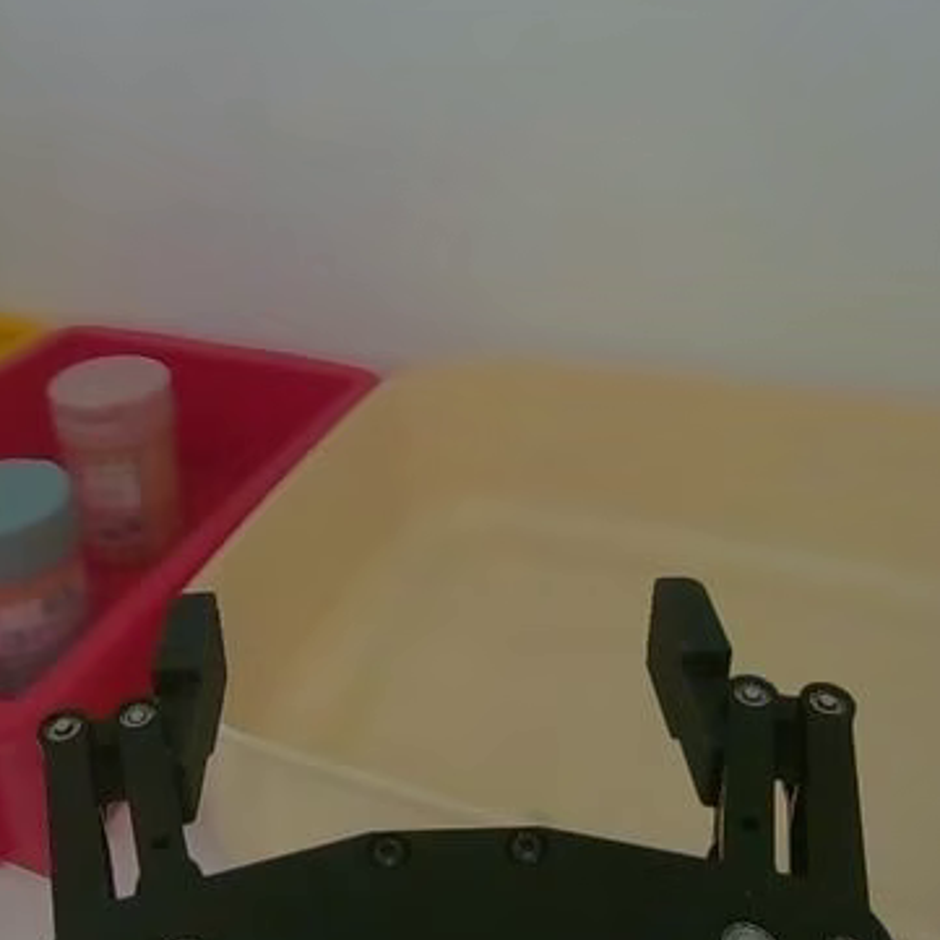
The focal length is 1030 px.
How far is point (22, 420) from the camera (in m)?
0.489
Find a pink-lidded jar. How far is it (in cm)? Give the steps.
Location: (115, 415)
Edge pixels: (103, 357), (146, 558)
Apparent size = sqrt((146 - 103)^2 + (558 - 357)^2) = 206 px
True size ≈ 8.9 cm
Distance from the camera = focal length * true size / apparent size = 1030 * 8.9 / 206 = 44.5 cm
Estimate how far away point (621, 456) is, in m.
0.447
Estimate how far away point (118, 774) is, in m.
0.140
